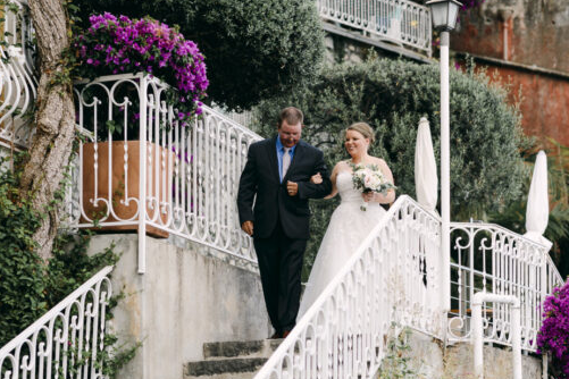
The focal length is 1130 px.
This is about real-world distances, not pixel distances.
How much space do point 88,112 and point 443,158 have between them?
3.01 meters

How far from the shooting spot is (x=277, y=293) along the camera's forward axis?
8828mm

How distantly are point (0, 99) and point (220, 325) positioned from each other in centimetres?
254

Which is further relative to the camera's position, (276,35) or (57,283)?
(276,35)

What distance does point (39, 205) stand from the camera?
27.3ft

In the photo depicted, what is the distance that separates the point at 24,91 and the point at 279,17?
2.52 m

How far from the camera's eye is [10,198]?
8286mm

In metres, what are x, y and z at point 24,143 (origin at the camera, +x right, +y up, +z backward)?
(-2.00, 0.35, -8.65)

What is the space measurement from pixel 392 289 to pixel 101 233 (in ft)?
7.39

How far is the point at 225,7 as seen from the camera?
998 cm

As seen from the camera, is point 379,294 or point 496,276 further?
point 496,276

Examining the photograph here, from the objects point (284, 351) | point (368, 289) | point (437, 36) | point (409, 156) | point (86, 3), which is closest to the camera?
point (284, 351)

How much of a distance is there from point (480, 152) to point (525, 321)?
17.9ft

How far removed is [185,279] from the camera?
8.86 meters

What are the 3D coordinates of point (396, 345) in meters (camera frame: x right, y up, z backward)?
(0.80, -1.12, -8.09)

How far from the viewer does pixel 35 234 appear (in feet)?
27.0

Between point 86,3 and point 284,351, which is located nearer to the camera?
point 284,351

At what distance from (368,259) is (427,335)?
1163 millimetres

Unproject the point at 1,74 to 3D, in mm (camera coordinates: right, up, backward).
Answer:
(-2137, 871, -8521)

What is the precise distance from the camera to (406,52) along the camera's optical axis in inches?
837

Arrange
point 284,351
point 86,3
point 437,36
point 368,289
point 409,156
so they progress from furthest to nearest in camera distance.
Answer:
point 437,36 → point 409,156 → point 86,3 → point 368,289 → point 284,351

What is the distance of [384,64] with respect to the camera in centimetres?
1653

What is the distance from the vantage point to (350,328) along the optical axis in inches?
302
